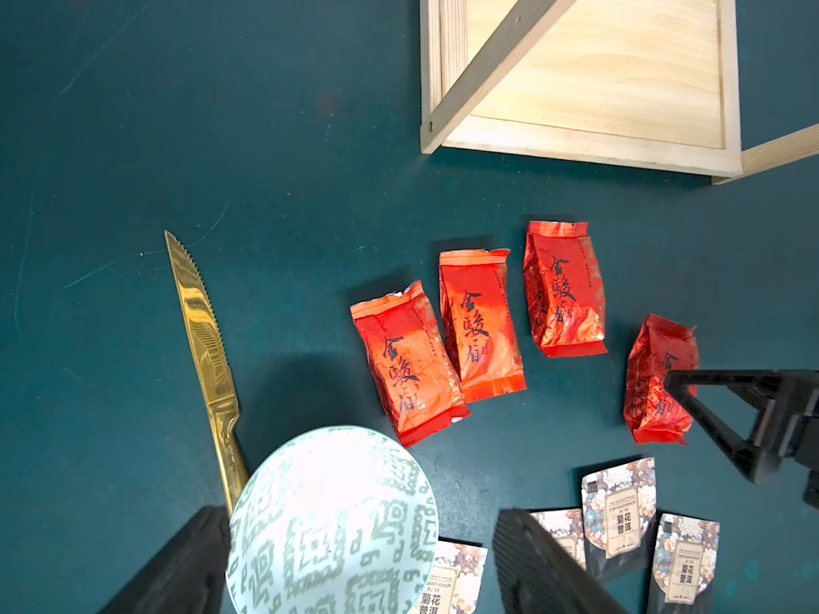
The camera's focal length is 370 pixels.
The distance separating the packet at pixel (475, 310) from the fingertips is 197 millimetres.
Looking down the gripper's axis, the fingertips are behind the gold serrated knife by 150 millimetres.
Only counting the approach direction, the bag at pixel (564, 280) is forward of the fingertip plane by 201 millimetres.
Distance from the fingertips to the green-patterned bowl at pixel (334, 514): 171 millimetres.
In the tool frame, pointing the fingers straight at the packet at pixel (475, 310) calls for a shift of 80 millimetres right and 27 millimetres down.
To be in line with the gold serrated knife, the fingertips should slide 104 millimetres left.
